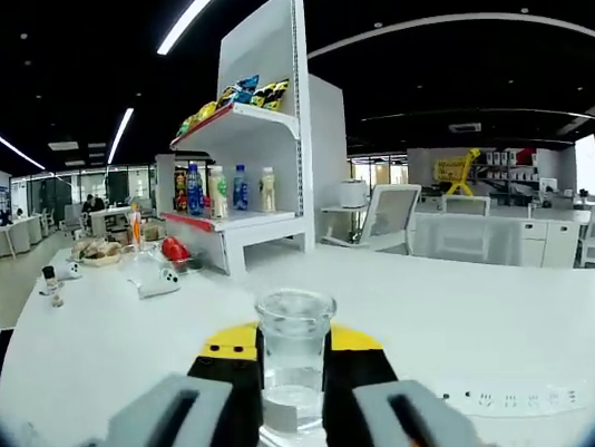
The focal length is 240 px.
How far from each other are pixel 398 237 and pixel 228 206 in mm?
1014

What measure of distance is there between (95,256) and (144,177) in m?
6.807

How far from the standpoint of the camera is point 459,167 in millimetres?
1863

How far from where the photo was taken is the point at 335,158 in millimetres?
3116

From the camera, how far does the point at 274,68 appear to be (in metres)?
0.890

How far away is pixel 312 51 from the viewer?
7.974ft

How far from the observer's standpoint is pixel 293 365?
96 mm

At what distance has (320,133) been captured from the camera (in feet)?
9.395

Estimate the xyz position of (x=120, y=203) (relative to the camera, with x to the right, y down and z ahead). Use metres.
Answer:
(-5.240, -0.527, 5.530)

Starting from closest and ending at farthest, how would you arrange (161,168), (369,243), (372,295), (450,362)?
1. (450,362)
2. (372,295)
3. (369,243)
4. (161,168)

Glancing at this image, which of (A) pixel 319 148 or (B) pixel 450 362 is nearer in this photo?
(B) pixel 450 362

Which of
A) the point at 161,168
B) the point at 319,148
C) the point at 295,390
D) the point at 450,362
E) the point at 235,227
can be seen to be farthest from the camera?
the point at 161,168

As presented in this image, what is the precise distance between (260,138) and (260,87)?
0.925ft

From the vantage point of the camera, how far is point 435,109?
3745 millimetres

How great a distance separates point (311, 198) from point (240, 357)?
34.25 inches

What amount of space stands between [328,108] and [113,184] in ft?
20.783

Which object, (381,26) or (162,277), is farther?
(381,26)

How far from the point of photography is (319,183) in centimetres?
286.6

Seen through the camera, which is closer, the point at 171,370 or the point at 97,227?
the point at 171,370

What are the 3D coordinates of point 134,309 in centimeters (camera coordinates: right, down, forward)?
(-39.9, 21.7, 44.9)

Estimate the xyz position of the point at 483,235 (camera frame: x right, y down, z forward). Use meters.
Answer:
(0.686, 0.055, 0.671)

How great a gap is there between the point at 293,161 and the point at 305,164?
49mm

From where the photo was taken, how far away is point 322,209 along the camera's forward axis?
267.1 centimetres
